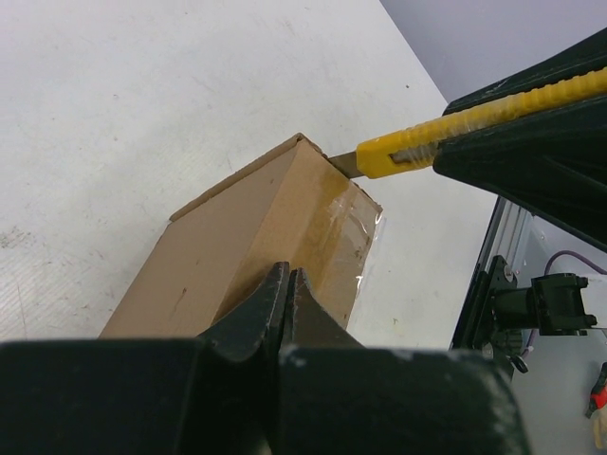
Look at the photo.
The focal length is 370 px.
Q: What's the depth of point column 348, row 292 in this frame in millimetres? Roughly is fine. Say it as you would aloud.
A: one hundred seventy-five millimetres
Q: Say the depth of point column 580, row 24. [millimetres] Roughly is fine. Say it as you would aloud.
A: five hundred fifty millimetres
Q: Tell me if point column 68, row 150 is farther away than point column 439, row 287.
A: no
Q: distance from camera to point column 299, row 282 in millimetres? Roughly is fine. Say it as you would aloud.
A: one hundred twenty-one millimetres
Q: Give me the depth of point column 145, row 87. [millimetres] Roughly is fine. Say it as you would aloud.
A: three hundred thirty millimetres
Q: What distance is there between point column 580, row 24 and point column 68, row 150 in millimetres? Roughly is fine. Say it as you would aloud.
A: six hundred ninety-seven millimetres
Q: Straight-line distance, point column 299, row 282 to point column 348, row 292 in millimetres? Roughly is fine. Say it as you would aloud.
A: sixty millimetres
